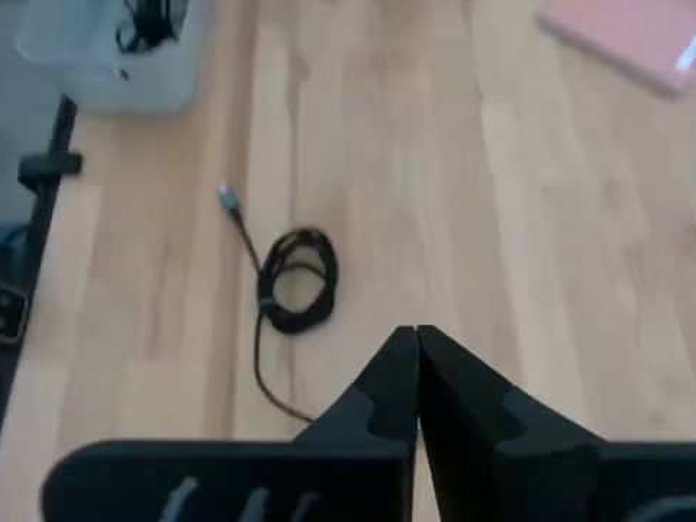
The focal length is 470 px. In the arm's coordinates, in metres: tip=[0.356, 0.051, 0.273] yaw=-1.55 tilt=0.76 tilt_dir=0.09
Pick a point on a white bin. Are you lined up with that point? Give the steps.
White bin: at (141, 84)
Where the gripper would land if it went straight down: (400, 423)
Error right in the picture ≈ -0.236 m
Error up in the picture ≈ 0.295 m
Picture right, in the arm's axes = (cos(yaw), sin(yaw)) = (cos(-1.55), sin(-1.55)) = (0.021, -1.000)
Picture up, in the arm's axes = (-sin(yaw), cos(yaw)) = (1.000, 0.021)
Move = error right × picture right + error up × picture up = -0.236 × (0.021, -1.000) + 0.295 × (1.000, 0.021) = (0.290, 0.242) m
Goal = tip + move = (0.356, 0.051) + (0.290, 0.242) = (0.646, 0.293) m
Length of the move = √(0.290² + 0.242²) = 0.378 m
Lined up (within 0.02 m)? 0.378 ≥ 0.02, so no
